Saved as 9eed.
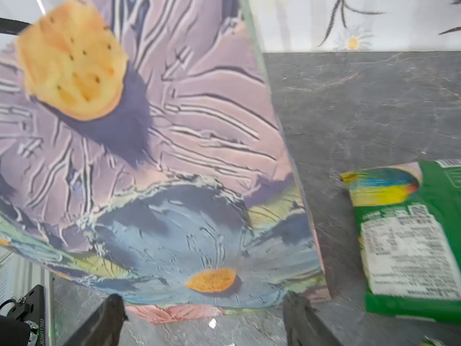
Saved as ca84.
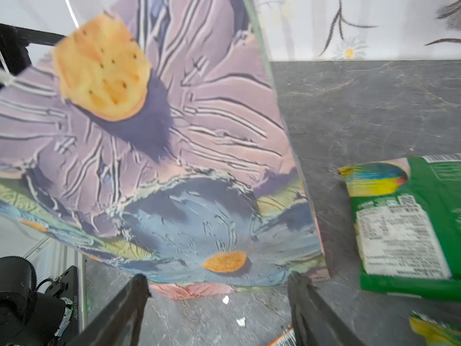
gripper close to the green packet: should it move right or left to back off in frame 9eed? left
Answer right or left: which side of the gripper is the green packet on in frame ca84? right
